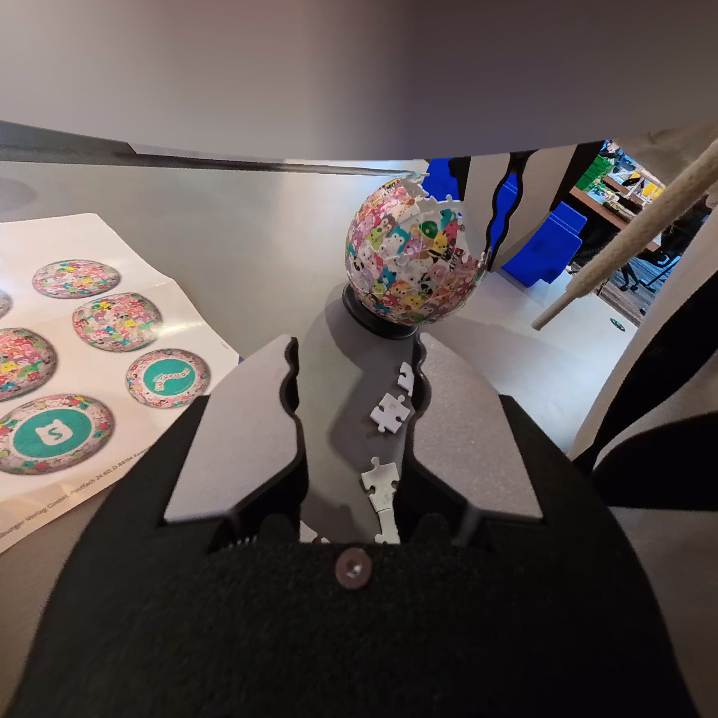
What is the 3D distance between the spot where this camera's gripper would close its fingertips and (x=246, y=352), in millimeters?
119

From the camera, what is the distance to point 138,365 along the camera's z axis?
189 mm

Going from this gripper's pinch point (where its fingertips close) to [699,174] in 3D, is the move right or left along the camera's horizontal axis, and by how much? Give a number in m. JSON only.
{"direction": "right", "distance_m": 0.127}

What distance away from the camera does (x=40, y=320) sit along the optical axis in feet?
0.590

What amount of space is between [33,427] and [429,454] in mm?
195

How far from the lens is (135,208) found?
273mm

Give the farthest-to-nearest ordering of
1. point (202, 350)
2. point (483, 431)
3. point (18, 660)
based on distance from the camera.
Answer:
point (202, 350), point (18, 660), point (483, 431)

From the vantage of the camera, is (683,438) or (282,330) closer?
(683,438)

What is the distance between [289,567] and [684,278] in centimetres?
28.7

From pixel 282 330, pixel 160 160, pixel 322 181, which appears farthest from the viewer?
pixel 322 181

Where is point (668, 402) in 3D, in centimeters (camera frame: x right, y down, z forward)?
(16.1, 2.3, 15.7)

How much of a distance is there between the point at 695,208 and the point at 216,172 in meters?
4.234

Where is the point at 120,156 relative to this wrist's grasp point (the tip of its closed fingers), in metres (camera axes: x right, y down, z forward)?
(-0.242, -0.197, 0.165)

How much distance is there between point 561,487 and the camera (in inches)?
2.57

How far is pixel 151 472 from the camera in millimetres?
68

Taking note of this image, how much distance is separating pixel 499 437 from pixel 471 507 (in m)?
0.023

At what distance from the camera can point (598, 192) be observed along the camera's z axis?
1.588 meters

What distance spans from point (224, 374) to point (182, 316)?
57 millimetres

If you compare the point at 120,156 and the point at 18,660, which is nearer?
the point at 18,660

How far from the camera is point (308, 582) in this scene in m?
0.047

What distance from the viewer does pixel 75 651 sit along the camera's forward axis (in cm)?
4.3

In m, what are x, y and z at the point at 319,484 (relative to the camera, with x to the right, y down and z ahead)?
(-0.025, 0.079, 0.189)

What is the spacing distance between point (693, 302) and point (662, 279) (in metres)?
5.763

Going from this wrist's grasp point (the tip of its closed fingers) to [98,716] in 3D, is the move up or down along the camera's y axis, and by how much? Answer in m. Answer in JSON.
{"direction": "down", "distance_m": 0.052}

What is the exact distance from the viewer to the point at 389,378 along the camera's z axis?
0.269 metres

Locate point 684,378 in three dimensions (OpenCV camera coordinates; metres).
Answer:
(0.166, 0.010, 0.153)
